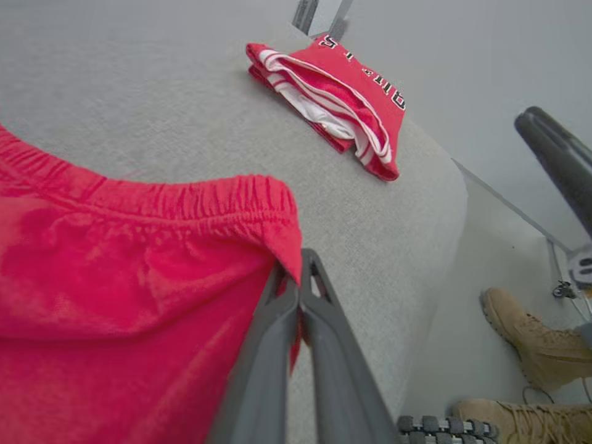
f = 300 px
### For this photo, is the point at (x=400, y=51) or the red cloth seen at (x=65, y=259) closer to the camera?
The red cloth seen at (x=65, y=259)

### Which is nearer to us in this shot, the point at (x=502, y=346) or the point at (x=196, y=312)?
The point at (x=196, y=312)

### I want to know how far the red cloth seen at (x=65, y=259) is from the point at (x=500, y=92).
Approximately 115.5 cm

